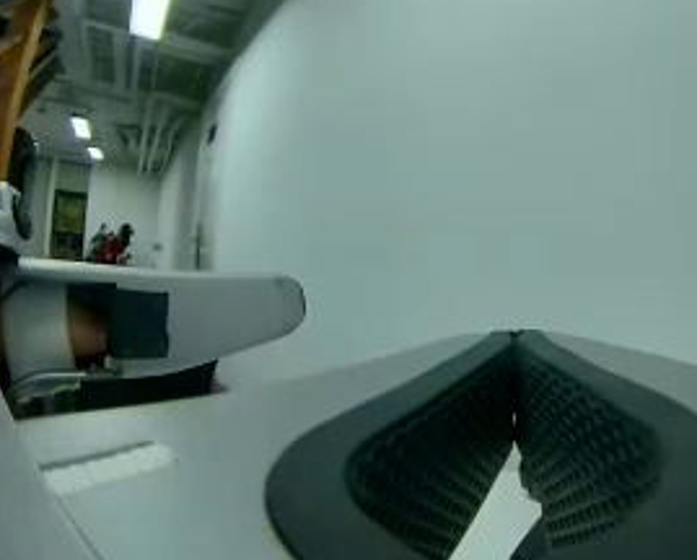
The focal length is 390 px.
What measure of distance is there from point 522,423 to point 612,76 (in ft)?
1.521

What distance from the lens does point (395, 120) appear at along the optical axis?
0.805 m

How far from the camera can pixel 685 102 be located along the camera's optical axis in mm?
284

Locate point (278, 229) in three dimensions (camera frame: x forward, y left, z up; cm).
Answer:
(149.6, 25.3, 17.4)

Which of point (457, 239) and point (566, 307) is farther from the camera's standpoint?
point (457, 239)

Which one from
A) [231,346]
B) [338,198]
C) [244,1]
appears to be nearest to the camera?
[231,346]

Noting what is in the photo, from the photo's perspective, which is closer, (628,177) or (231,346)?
(231,346)

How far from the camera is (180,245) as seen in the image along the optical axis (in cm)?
457.0

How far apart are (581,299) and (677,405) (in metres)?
0.449

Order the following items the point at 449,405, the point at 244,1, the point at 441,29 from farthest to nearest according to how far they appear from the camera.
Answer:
the point at 244,1 → the point at 441,29 → the point at 449,405

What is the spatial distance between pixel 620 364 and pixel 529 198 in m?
0.483

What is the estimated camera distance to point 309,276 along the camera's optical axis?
4.072ft

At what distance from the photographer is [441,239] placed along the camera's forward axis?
2.250 feet

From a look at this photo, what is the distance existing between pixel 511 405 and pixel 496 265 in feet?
1.633

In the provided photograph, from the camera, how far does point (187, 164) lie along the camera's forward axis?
4271 millimetres

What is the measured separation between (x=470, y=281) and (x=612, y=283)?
9.93 inches

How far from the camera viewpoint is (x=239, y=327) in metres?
0.135

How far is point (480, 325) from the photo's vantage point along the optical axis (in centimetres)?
61.8

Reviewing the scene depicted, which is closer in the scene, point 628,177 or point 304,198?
point 628,177

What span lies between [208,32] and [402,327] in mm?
3247

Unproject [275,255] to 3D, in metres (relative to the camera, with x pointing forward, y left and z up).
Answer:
(1.529, 0.263, 0.084)

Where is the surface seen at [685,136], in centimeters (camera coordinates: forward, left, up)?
(29.4, -35.3, 13.6)

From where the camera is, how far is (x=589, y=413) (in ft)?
0.255
